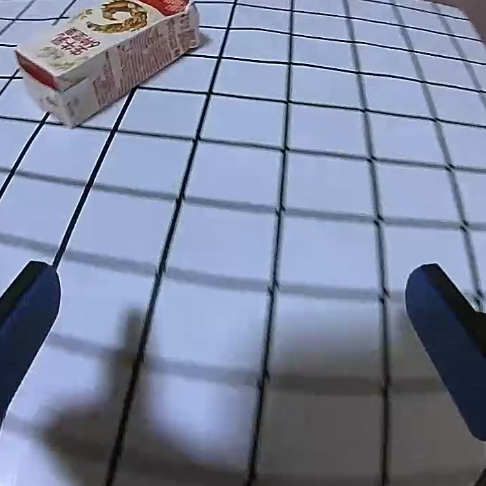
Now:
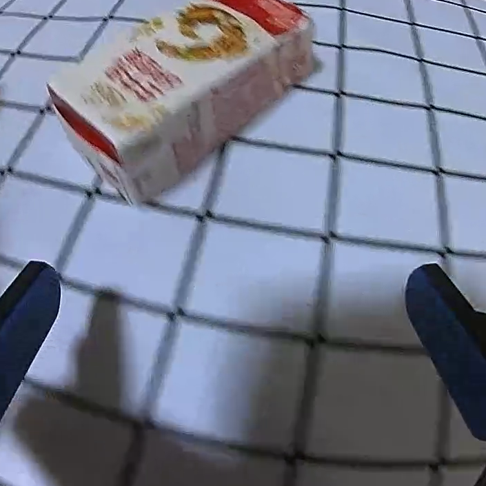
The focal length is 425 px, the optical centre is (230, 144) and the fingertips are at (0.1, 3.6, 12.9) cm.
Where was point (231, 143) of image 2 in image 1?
[137, 89]
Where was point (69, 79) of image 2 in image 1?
[29, 45]
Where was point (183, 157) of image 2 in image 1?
[101, 92]
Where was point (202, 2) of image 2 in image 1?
out of view
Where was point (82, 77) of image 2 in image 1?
[37, 44]
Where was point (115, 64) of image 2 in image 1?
[59, 37]
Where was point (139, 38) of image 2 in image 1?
[75, 21]
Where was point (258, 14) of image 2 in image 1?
[159, 3]
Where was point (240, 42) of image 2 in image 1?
[143, 21]
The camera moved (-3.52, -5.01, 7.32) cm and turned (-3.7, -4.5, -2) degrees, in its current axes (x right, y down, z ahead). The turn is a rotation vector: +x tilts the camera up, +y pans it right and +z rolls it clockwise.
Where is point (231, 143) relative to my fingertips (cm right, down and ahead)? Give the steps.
In image 1: (137, 89)
Lens distortion: small
Corrected for the turn = (137, 89) rotated by (3.7, 4.5, 2) degrees = (173, 59)
Parallax in y = 59 - 143 = -84 px
Pixels from centre = 59 - 144 = -85 px
Depth = (focal length × move down - pixels from centre × move ahead) / parallax = (425 × (-5.01) - (-85) × 7.32) / (-84) = (-2129.25 - (-622.2)) / (-84) = -1507.05 / (-84) = 17.9 cm
Right of the camera = (x - centre x) × depth / focal length = (231 - 230) × 17.9 / 425 = 0.0 cm
Down from the camera = (y - centre y) × depth / focal length = (143 - 144) × 17.9 / 425 = 0.0 cm
From the fingertips = (right, down, depth) - fingertips = (0.0, 0.0, 17.9) - (0.1, 3.6, 12.9) = (-0.1, -3.6, 5.0) cm
Between the fingers? no
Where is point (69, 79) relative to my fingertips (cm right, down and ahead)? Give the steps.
In image 1: (29, 45)
Lens distortion: too large to triangulate
Estimated depth ≈ 15.0 cm
Right of the camera ≈ -6.0 cm
Down from the camera ≈ -2.4 cm
From the fingertips = (right, down, depth) - fingertips = (-6.0, -2.4, 15.0) - (0.1, 3.6, 12.9) = (-6.1, -6.0, 2.1) cm
Between the fingers? no
